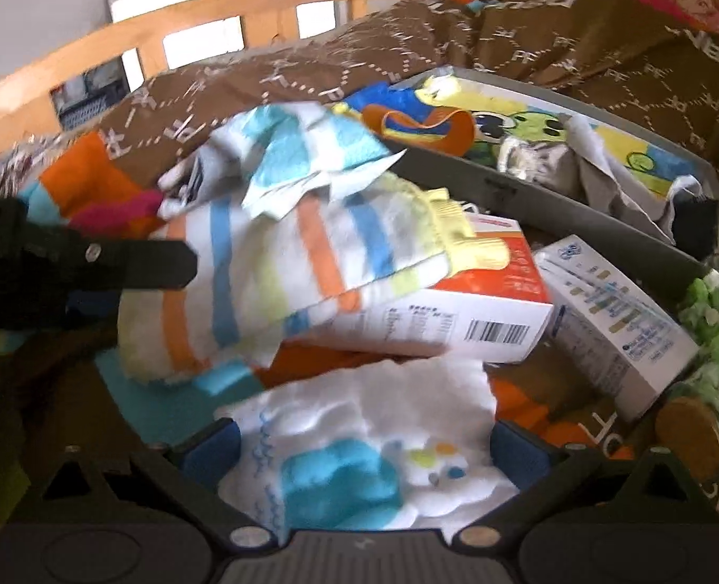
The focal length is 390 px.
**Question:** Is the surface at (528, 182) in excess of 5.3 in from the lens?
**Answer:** Yes

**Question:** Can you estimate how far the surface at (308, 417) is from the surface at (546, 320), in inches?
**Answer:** About 5 in.

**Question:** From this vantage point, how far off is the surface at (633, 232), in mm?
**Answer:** That's 200 mm.

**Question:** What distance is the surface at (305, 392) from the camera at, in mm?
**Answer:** 151 mm, roughly.

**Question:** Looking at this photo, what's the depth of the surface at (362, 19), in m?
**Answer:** Depth: 0.67 m.

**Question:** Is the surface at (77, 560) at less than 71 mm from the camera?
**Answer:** Yes

